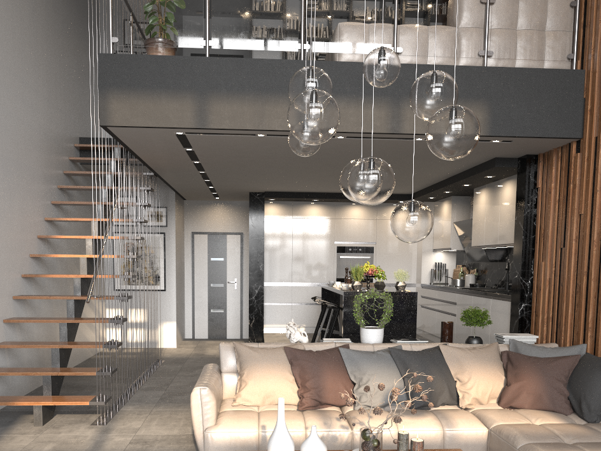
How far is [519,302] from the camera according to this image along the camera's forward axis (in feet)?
19.6

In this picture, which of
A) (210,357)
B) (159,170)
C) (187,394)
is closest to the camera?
(187,394)

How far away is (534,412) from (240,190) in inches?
243

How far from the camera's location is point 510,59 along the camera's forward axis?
5.43 meters

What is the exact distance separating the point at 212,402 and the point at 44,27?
18.0 ft

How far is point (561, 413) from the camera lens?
13.1 feet

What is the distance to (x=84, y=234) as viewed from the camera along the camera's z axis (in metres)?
8.29

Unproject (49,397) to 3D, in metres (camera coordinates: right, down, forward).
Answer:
(-2.33, 1.57, 4.94)

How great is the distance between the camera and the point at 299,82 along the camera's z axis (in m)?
2.80

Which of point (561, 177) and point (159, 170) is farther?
point (159, 170)

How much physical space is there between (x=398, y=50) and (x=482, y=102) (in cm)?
89

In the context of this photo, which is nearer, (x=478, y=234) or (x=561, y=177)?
(x=561, y=177)

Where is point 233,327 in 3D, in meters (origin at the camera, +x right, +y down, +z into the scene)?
(-1.29, 1.96, 10.64)

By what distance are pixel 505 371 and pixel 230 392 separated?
2.33 meters

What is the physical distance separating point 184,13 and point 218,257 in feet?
19.9

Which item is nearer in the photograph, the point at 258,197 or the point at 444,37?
the point at 444,37

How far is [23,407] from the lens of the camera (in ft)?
17.6

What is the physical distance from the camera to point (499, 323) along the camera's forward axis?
21.3ft

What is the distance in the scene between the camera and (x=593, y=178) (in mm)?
5117

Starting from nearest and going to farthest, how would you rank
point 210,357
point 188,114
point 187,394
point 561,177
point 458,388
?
point 458,388 < point 188,114 < point 561,177 < point 187,394 < point 210,357

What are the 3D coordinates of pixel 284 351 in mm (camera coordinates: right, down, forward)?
(-129, 1003, 4357)

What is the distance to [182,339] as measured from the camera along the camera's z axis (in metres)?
10.2

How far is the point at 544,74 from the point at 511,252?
2.95 m
